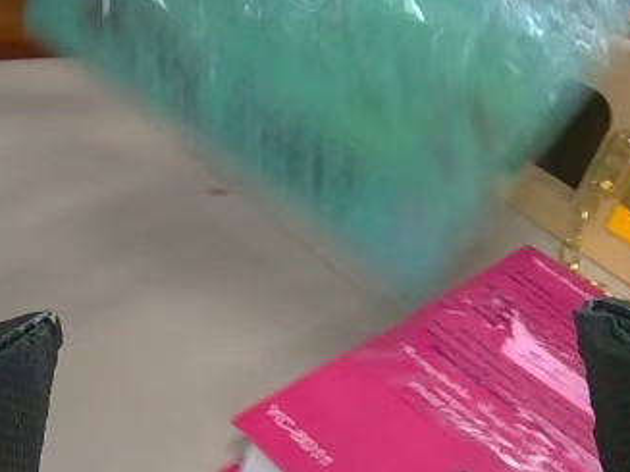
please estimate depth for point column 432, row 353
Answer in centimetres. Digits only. 30.8
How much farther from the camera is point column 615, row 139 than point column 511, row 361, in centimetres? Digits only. 14.6
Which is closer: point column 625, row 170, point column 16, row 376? point column 16, row 376
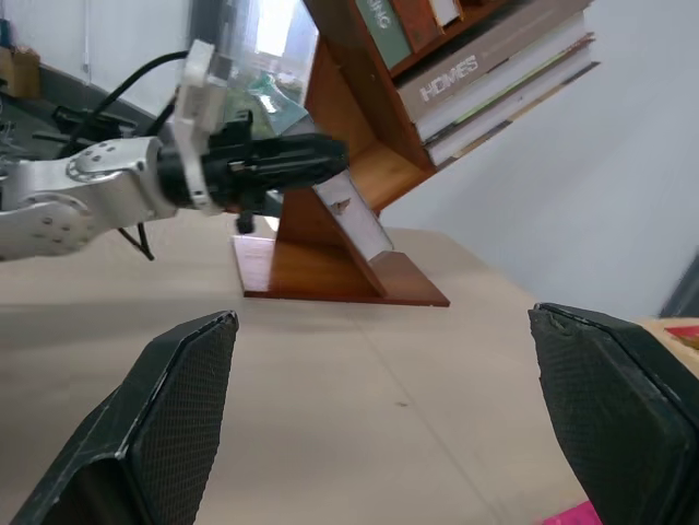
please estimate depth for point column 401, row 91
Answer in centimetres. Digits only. 43.5
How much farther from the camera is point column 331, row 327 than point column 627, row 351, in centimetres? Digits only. 38.1
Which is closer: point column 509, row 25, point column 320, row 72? point column 509, row 25
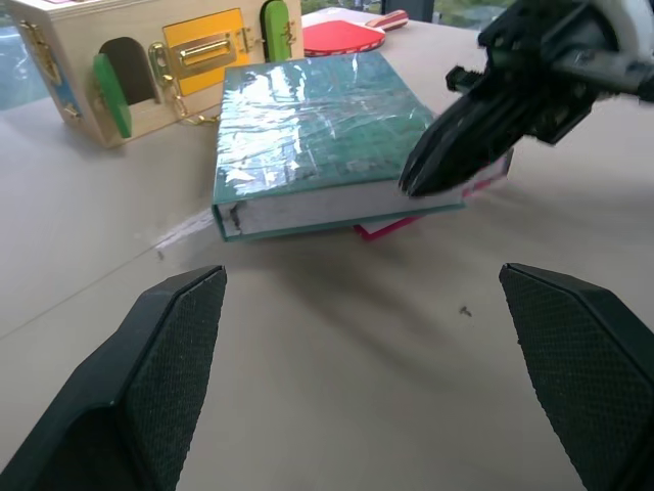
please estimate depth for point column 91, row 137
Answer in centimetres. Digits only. 39.4
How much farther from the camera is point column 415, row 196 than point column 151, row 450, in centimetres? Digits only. 15.1
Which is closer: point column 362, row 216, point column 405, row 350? point column 405, row 350
